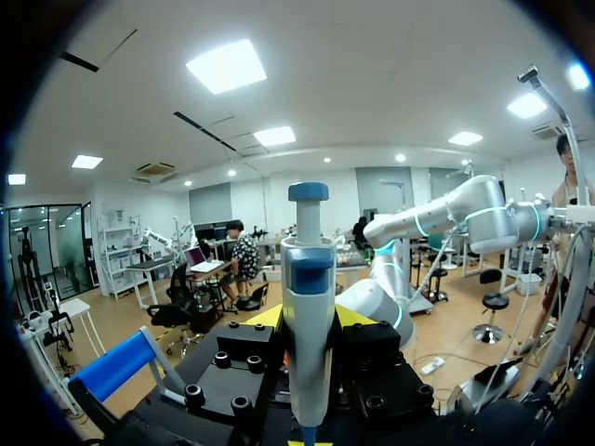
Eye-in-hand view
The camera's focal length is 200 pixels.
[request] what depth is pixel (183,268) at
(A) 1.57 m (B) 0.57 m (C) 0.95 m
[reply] (A) 1.57 m
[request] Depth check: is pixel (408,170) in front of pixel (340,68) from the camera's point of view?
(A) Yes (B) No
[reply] (B) No
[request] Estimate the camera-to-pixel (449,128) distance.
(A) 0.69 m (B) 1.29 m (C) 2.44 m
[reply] (C) 2.44 m
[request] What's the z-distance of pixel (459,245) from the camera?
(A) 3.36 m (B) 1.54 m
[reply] (A) 3.36 m
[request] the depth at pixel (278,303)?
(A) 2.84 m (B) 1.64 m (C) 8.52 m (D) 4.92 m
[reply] (A) 2.84 m
